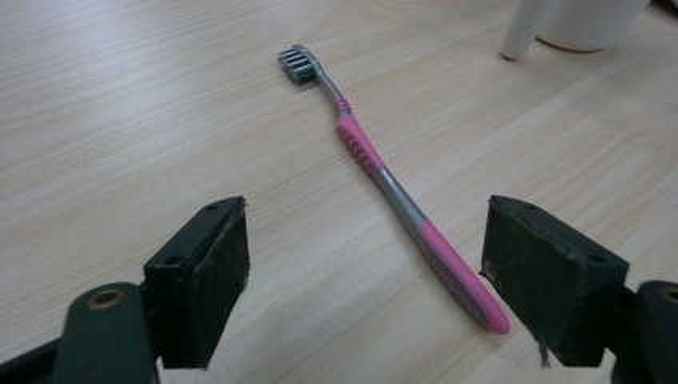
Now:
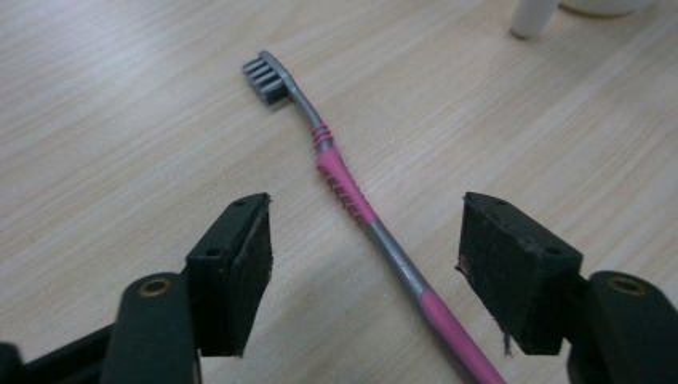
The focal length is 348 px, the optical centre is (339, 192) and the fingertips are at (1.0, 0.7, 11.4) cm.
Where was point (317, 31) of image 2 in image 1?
[341, 38]
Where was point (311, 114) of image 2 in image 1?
[333, 91]
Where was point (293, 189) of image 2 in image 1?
[313, 147]
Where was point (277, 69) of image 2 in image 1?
[308, 57]
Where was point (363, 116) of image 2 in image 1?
[377, 100]
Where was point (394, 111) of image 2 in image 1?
[402, 99]
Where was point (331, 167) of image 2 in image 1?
[349, 126]
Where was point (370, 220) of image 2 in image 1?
[380, 166]
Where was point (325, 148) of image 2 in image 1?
[344, 114]
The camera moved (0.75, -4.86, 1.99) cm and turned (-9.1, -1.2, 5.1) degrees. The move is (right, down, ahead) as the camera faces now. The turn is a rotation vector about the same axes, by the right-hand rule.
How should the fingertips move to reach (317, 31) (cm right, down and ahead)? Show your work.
Same point in image 1: (341, 38)
Lens distortion: small
Corrected for the turn = (341, 38) rotated by (9.1, 1.2, -5.1) degrees = (331, -34)
Shift in y = -34 - 31 = -65 px
Pixels from centre = -34 - 192 = -226 px
Depth = (focal length · move down - pixels from centre · move ahead) / shift = (348 · (-4.86) - (-226) · 1.99) / (-65) = (-1691.28 - (-449.74)) / (-65) = -1241.54 / (-65) = 19.1 cm
Right of the camera = (x - centre x) · depth / focal length = (317 - 339) · 19.1 / 348 = -1.2 cm
Down from the camera = (y - centre y) · depth / focal length = (31 - 192) · 19.1 / 348 = -8.8 cm
From the fingertips = (right, down, depth) - fingertips = (-1.2, -8.8, 19.1) - (1.0, 0.7, 11.4) = (-2.2, -9.5, 7.7) cm
Would the fingertips close on that exact spot? no
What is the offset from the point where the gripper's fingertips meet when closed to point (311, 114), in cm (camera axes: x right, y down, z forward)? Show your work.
Same point in image 1: (333, 91)
Lens distortion: small
Corrected for the turn = (333, 91) rotated by (9.1, 1.2, -5.1) degrees = (328, 28)
Shift in y = 28 - 114 = -86 px
Pixels from centre = 28 - 192 = -164 px
Depth = (focal length · move down - pixels from centre · move ahead) / shift = (348 · (-4.86) - (-164) · 1.99) / (-86) = (-1691.28 - (-326.36)) / (-86) = -1364.92 / (-86) = 15.9 cm
Right of the camera = (x - centre x) · depth / focal length = (311 - 339) · 15.9 / 348 = -1.3 cm
Down from the camera = (y - centre y) · depth / focal length = (114 - 192) · 15.9 / 348 = -3.6 cm
From the fingertips = (right, down, depth) - fingertips = (-1.3, -3.6, 15.9) - (1.0, 0.7, 11.4) = (-2.3, -4.3, 4.5) cm
Would the fingertips close on that exact spot? no
